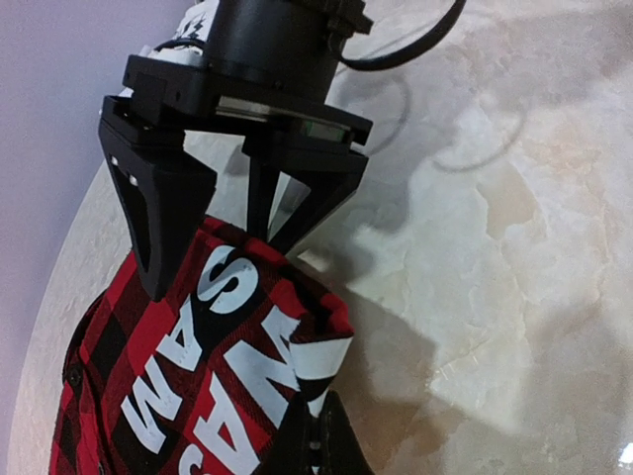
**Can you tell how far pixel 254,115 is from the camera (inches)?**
The depth is 4.3 inches.

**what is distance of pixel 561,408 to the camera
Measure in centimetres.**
Depth: 9.8 centimetres.

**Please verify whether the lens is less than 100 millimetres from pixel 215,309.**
No.

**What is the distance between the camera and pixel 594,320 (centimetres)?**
The depth is 10.5 centimetres.

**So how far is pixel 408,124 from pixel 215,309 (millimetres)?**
I'd say 151 millimetres.

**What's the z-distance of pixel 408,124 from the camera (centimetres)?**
The camera is 19.3 centimetres from pixel 408,124.

